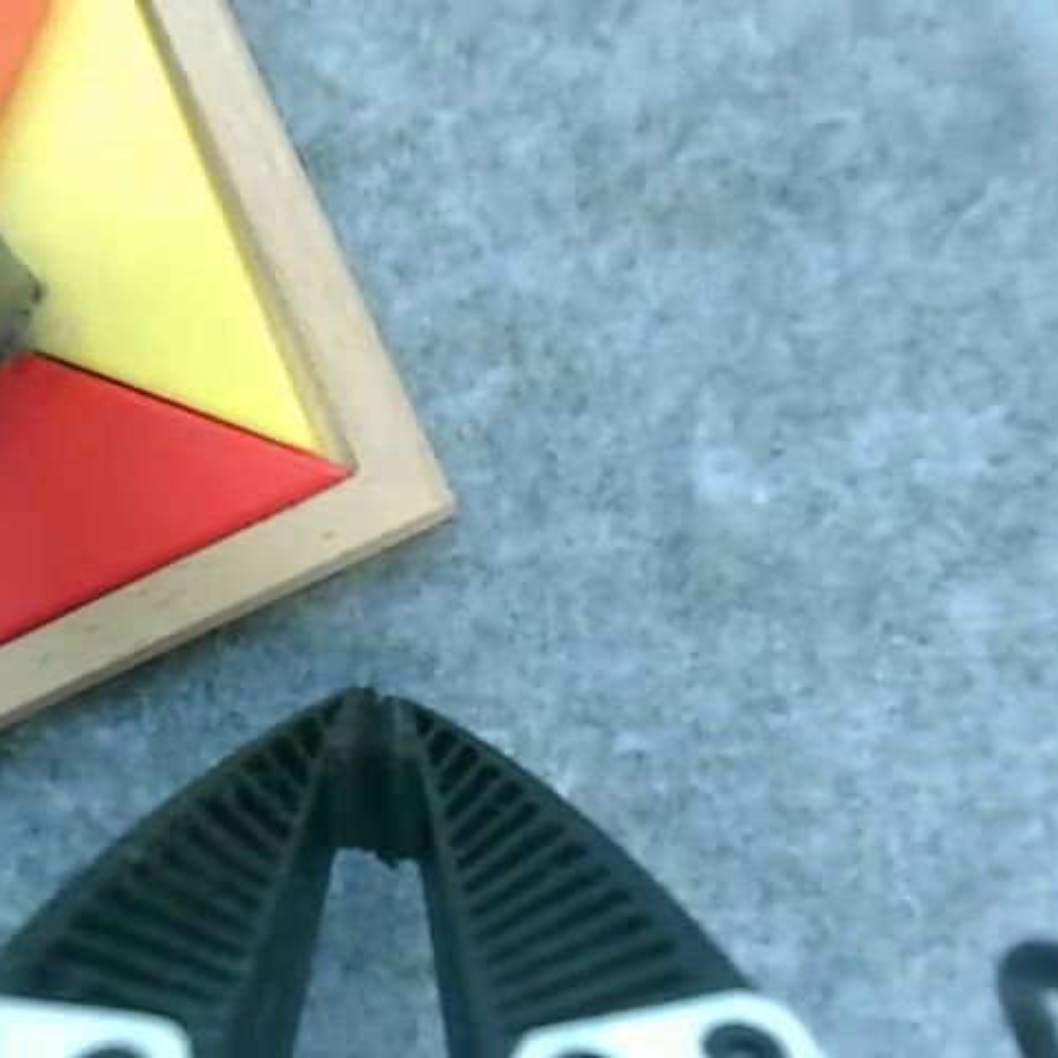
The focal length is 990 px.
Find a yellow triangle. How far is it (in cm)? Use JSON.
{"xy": [95, 186], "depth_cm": 14.4}
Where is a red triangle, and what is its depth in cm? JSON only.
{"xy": [27, 486], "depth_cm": 14.0}
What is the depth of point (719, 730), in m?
0.130
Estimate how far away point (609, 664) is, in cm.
13.3
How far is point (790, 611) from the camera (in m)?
0.130
